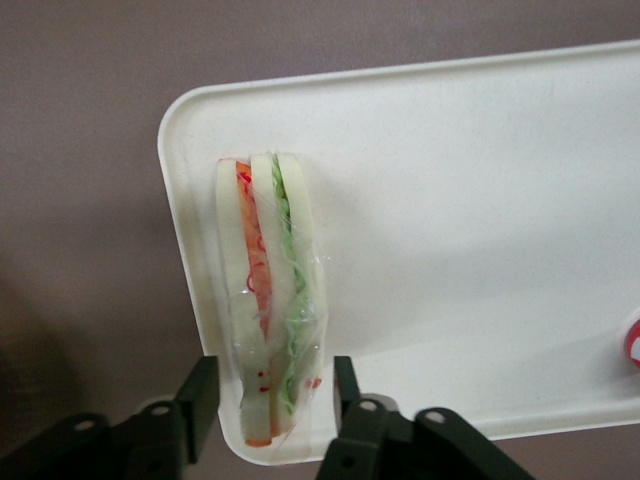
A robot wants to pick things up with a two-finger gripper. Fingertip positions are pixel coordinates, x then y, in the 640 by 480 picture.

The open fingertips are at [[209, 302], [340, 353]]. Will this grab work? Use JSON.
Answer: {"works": true}

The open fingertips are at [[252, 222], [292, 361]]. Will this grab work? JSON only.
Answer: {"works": false, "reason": "too_narrow"}

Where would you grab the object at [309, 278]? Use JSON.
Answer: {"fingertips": [[215, 301], [338, 285]]}

